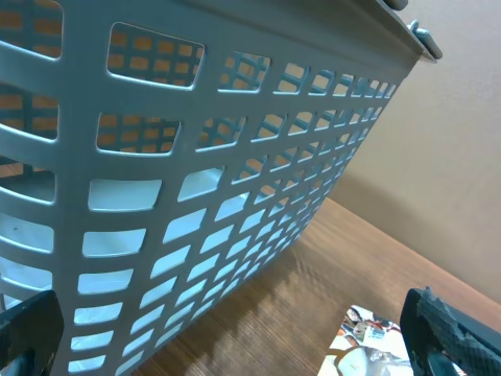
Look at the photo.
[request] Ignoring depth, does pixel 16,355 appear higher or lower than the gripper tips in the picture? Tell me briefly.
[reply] In the picture, pixel 16,355 appears lower than the gripper tips.
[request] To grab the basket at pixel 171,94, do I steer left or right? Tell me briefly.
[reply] The basket at pixel 171,94 lies to the gripper's left.
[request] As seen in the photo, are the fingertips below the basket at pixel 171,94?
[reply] Yes.
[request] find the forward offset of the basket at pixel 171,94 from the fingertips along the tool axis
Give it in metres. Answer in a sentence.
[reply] Moving straight along its axis, the tool tip reaches the level of the basket at pixel 171,94 after 0.03 metres.
